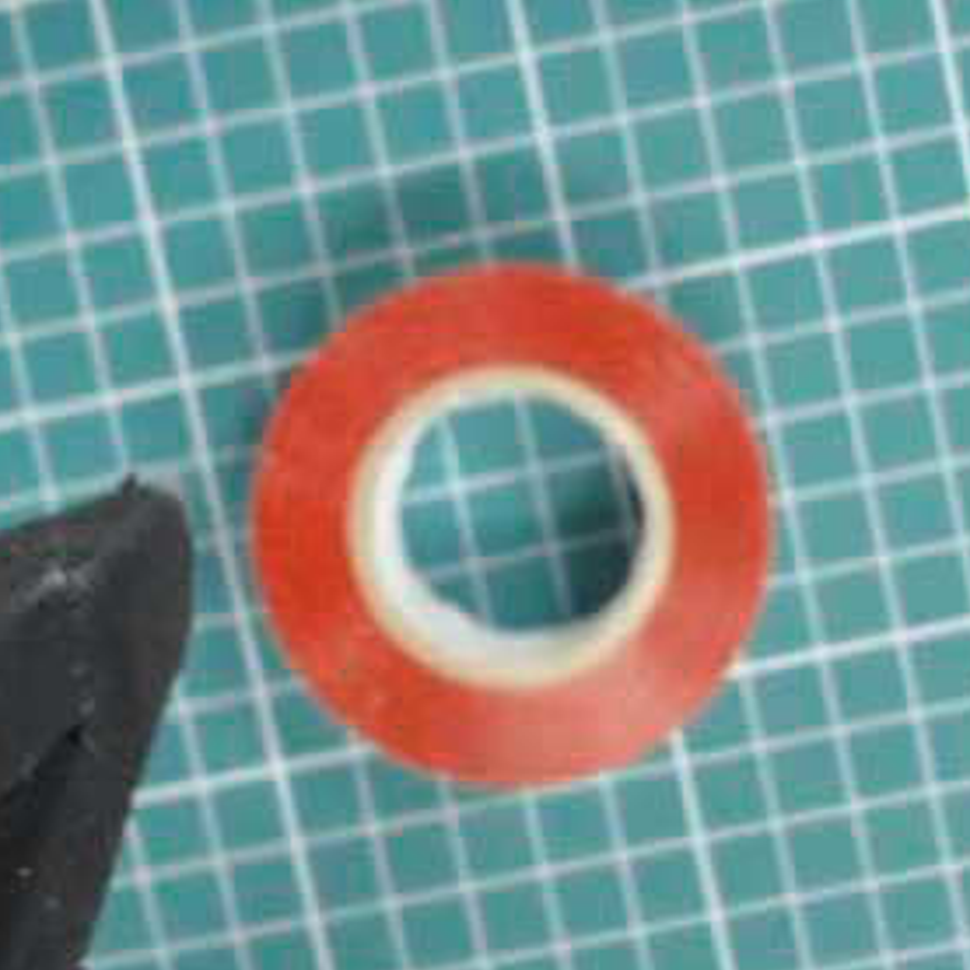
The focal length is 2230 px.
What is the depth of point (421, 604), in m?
0.273
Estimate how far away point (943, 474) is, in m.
0.274
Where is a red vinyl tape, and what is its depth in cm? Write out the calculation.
Pixel: (460, 698)
Opposite edges: (253, 525), (768, 525)
Apparent size = 768 − 253 = 515 px
Actual size ≈ 6.1 cm
Distance from the camera = focal length × actual size / apparent size = 2230 × 6.1 / 515 = 26.4 cm
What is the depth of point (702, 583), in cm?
26.2
